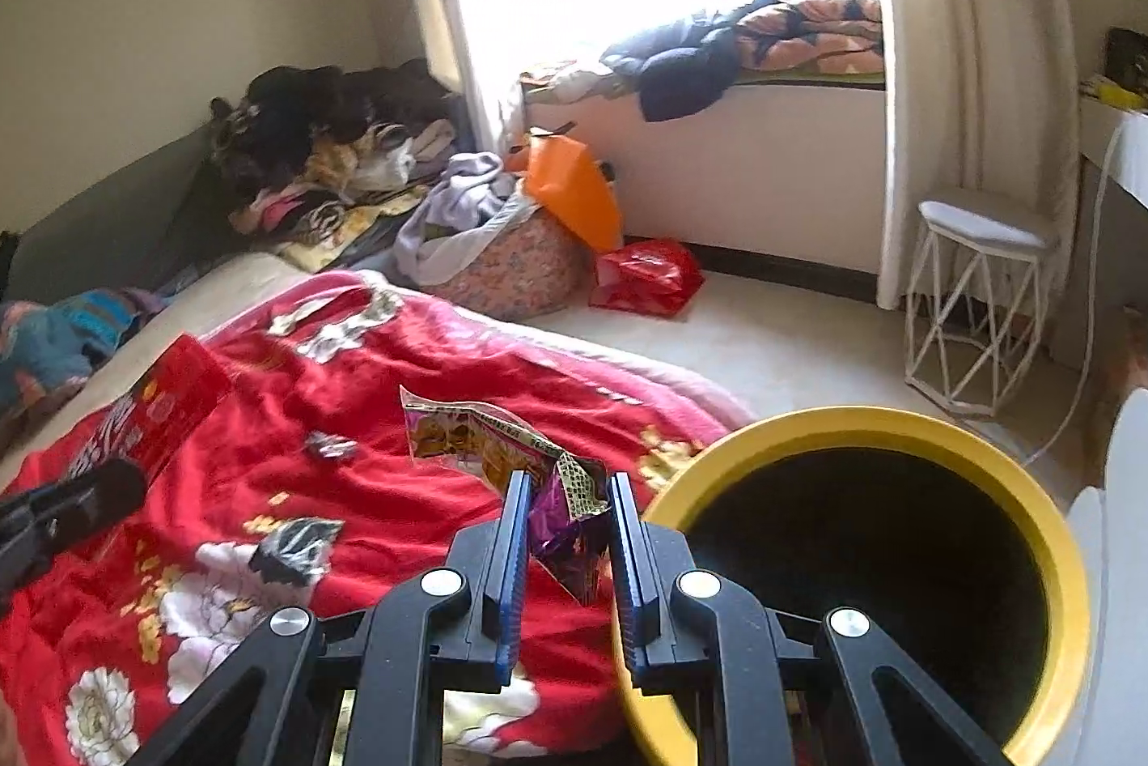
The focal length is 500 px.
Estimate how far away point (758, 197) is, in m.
1.400
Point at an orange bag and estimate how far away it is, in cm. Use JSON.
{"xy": [573, 189], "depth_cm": 151.0}
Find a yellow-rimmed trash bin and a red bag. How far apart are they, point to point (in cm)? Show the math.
Yellow-rimmed trash bin: pixel (879, 424), depth ~ 27.9 cm
Red bag: pixel (645, 276), depth ~ 150.9 cm
Offset across the image ~ 31.6 cm
Depth offset = 150.9 - 27.9 = 123.0 cm
Straight-line distance = sqrt(offset across the image**2 + depth offset**2) = sqrt(31.6**2 + 123.0**2) = 127.0 cm
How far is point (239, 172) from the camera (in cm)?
139.4
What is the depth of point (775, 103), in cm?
118.1
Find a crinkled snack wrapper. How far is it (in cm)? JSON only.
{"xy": [493, 442], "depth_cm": 13.6}
